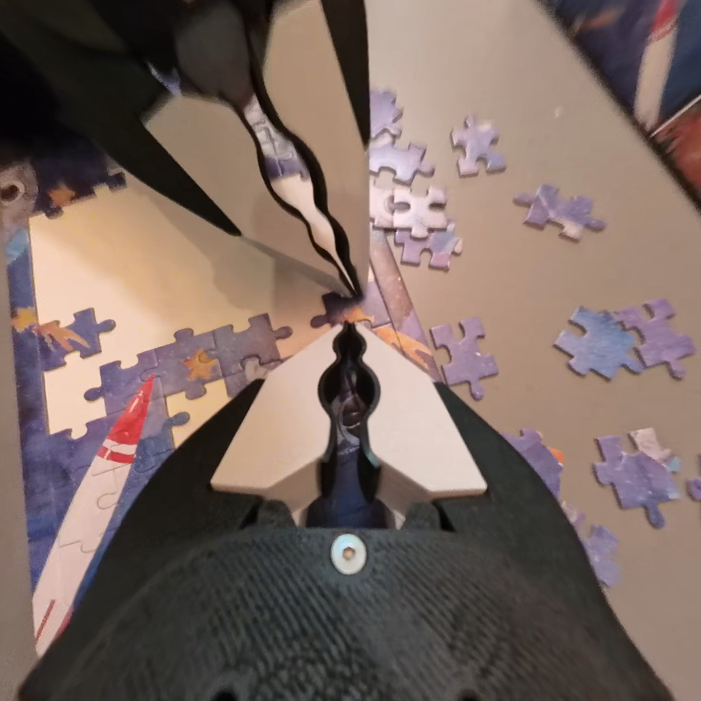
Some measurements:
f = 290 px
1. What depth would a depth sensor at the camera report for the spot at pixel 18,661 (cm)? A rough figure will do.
Depth: 13 centimeters.
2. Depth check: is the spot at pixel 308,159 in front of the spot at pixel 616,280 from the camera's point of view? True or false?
True.
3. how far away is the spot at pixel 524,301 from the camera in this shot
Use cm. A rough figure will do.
Somewhere near 16 centimeters.
